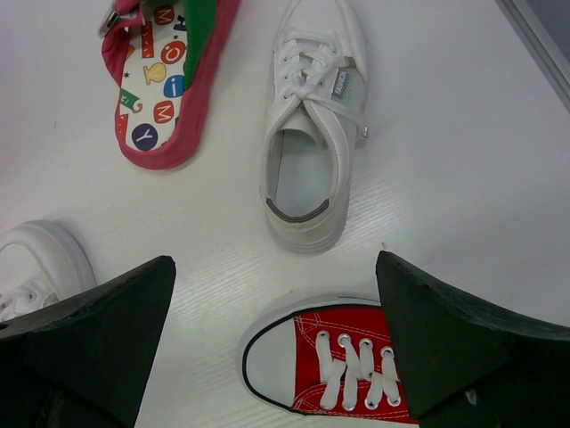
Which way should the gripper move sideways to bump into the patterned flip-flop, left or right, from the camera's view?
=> left
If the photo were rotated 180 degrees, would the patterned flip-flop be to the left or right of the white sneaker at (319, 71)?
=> right
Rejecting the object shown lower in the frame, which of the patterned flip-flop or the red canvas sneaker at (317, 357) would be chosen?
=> the patterned flip-flop
